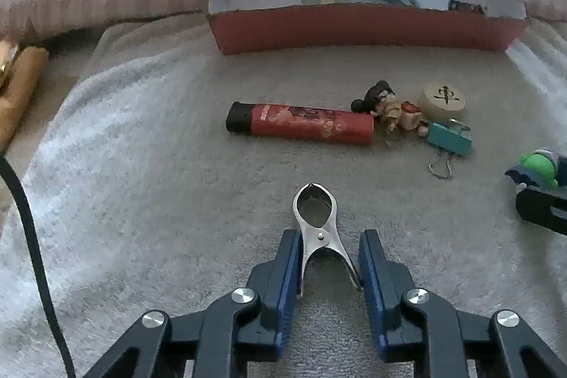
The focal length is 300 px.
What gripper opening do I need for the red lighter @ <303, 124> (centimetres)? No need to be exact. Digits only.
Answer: 2
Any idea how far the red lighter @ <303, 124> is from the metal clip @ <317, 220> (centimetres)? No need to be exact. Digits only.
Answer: 5
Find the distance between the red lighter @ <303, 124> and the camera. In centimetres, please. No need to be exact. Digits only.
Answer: 16
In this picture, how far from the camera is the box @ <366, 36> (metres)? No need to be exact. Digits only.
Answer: 0.22
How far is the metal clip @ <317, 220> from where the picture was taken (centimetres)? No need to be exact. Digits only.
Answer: 14
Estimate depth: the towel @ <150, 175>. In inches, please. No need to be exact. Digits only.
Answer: 6
